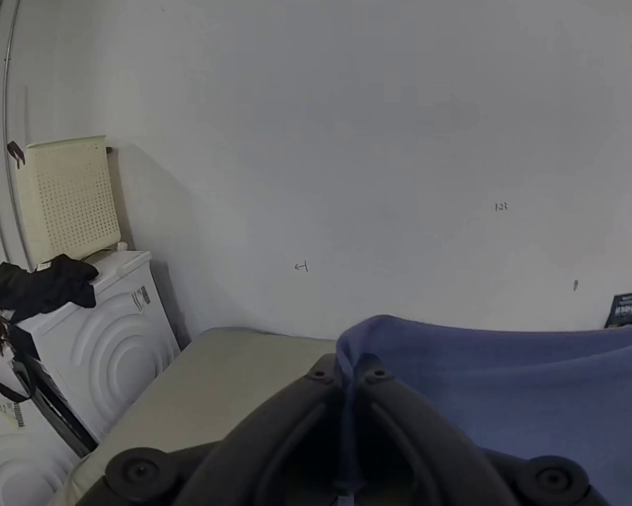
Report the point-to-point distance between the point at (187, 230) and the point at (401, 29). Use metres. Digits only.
1.007
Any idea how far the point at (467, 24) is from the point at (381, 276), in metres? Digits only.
0.824
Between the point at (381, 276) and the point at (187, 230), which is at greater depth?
point at (187, 230)
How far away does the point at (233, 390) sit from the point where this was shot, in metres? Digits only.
0.803
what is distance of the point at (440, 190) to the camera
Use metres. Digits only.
0.771
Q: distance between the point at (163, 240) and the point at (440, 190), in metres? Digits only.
1.071
